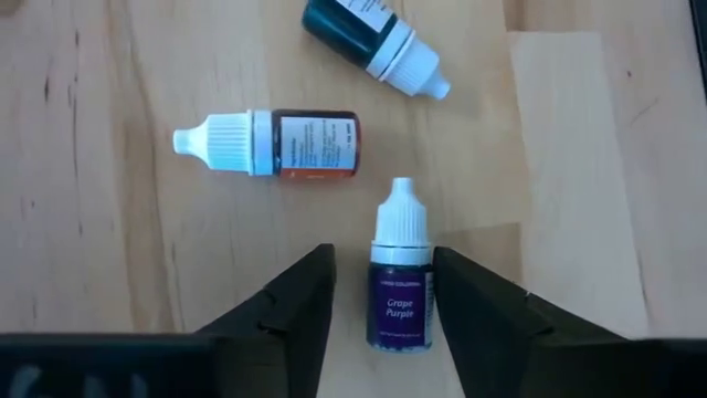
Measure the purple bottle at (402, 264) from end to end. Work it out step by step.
Physical size ≈ 4.6 cm
Edge pixels: (399, 352), (405, 178)
Size in pixels = sqrt((405 - 399)^2 + (352 - 178)^2) = 174 px
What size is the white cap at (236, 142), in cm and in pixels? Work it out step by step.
Physical size ≈ 2.5 cm
Edge pixels: (173, 142), (272, 142)
Size in pixels = 272 - 173 = 99 px
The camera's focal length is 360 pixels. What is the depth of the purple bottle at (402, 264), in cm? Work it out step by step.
Depth = focal length * physical size / size in pixels = 360 * 4.6 / 174 = 9.5 cm
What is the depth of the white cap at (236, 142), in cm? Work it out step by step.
Depth = focal length * physical size / size in pixels = 360 * 2.5 / 99 = 9.1 cm
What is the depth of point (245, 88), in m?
0.10
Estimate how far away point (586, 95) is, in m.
0.13
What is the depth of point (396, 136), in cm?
11.0
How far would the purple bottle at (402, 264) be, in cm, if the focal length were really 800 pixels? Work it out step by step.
Depth = focal length * physical size / size in pixels = 800 * 4.6 / 174 = 21.1 cm
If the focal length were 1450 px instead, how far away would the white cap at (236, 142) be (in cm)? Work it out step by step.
Depth = focal length * physical size / size in pixels = 1450 * 2.5 / 99 = 36.6 cm
